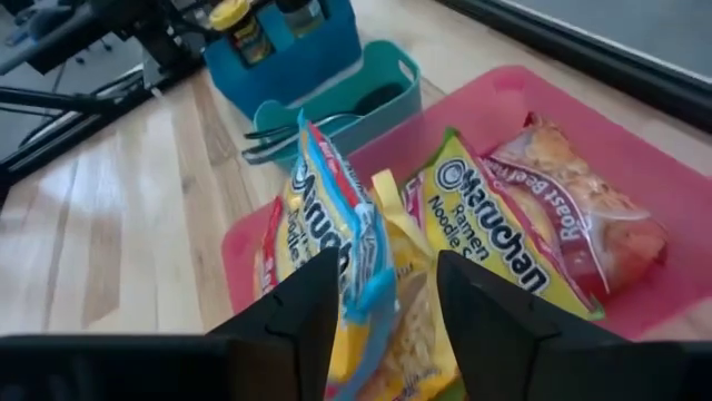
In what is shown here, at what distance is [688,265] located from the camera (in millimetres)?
186

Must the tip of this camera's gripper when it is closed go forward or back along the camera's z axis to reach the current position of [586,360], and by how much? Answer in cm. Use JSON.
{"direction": "back", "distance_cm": 6.2}

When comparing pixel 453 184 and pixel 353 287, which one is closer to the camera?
pixel 353 287

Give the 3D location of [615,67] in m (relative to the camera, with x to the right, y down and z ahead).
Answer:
(0.208, -0.108, 0.287)

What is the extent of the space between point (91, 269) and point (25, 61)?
804 millimetres

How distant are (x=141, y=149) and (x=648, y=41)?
1.78m

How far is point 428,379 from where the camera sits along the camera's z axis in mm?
154

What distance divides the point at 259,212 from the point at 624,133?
23.6cm

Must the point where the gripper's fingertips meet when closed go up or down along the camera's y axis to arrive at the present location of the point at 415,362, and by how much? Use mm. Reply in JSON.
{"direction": "down", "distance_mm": 52}

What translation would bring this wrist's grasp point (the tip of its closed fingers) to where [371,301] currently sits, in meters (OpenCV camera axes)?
(-0.005, 0.016, 0.016)

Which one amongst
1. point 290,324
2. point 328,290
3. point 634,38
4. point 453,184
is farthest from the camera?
point 634,38

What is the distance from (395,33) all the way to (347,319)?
1.396 feet

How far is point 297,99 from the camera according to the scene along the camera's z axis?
0.46 metres

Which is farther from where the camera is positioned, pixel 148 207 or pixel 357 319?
pixel 148 207

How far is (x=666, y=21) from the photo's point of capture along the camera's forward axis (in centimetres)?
141.8

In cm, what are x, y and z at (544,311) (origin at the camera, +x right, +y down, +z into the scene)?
(3.6, 2.1, 6.8)

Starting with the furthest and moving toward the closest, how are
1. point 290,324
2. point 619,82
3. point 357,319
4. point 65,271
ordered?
point 65,271 > point 619,82 > point 357,319 > point 290,324

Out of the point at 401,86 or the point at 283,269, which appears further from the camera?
the point at 401,86

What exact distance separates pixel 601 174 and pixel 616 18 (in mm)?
1798

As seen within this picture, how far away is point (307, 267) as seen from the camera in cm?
9.0

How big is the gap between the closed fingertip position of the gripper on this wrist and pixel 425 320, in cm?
7.1

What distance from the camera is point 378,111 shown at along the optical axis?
0.967 feet

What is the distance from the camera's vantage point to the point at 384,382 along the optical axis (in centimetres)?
16.4

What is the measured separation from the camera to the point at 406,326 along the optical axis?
169 mm

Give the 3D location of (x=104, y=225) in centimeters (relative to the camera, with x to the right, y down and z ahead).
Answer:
(-31.7, 2.9, 45.2)

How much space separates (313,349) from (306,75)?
415 millimetres

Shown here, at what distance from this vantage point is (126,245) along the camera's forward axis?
0.41 metres
